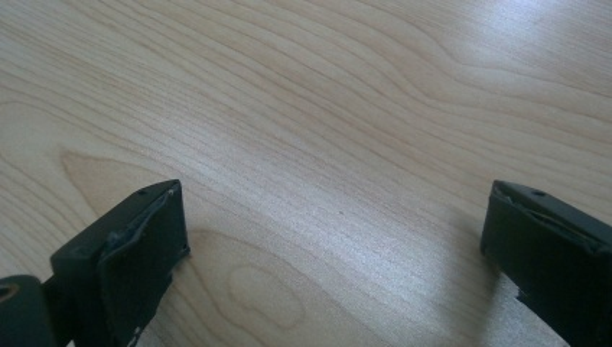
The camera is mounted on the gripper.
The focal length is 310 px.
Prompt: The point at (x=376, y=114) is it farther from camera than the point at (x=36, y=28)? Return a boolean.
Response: false

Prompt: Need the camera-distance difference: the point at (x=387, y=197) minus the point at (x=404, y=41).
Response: -0.034 meters

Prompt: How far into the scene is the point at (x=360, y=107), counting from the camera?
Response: 0.123 meters

